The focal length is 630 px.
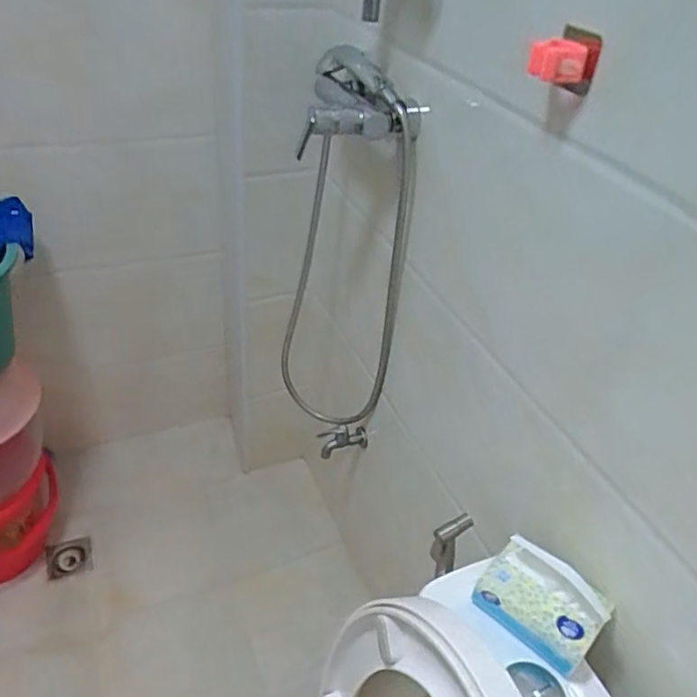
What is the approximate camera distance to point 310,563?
1.704 m

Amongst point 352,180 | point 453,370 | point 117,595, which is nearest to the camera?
point 352,180

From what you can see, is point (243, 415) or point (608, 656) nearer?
point (608, 656)

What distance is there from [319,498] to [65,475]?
0.809 metres

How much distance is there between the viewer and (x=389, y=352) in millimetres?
1313

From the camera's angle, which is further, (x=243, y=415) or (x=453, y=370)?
(x=243, y=415)

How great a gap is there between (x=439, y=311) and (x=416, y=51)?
1.541 ft

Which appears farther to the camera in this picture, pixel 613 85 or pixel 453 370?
pixel 453 370

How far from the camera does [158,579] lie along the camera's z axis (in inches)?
67.25

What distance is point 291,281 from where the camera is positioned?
4.920ft

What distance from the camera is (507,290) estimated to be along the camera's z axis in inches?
46.10

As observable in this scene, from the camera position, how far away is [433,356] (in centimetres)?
128.2

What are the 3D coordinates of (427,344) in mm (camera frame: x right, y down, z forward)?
(158, -8, 1267)

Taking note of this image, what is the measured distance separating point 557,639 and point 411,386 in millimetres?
713

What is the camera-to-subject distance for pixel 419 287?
115.9 centimetres

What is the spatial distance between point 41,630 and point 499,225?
1473 millimetres

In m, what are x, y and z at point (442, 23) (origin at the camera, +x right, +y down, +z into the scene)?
(0.134, -0.462, 0.890)

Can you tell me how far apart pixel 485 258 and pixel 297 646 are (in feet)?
3.414

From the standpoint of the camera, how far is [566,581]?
2.393ft

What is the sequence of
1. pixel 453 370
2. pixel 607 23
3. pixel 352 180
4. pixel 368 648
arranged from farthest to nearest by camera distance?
1. pixel 453 370
2. pixel 352 180
3. pixel 607 23
4. pixel 368 648

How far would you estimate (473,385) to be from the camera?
4.242ft

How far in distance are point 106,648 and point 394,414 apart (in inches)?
37.00

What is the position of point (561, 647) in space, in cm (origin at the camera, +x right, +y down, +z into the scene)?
(23.4, 32.8, 69.6)
